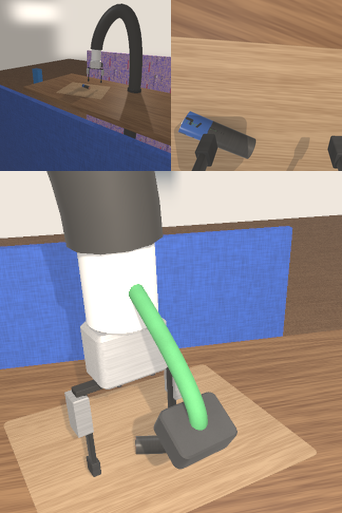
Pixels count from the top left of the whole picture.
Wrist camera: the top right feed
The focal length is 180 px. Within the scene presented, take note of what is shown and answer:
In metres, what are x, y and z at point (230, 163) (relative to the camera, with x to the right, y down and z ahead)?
(-0.031, 0.094, 0.220)

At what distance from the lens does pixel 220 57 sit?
0.479 feet

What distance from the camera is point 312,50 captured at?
5.22 inches

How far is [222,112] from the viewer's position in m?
0.177

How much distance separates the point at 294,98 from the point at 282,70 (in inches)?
1.21

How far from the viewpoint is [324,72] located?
0.141 m

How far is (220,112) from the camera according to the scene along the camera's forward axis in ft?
0.582

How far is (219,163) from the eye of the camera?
0.222 meters

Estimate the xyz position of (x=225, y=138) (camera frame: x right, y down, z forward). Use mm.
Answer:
(-29, 50, 170)

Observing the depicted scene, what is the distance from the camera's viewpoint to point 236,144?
17.2 cm

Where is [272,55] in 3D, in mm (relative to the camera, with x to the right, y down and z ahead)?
(12, -23, 139)

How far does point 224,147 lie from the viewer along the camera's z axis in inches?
6.76

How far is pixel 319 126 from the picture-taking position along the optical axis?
173mm
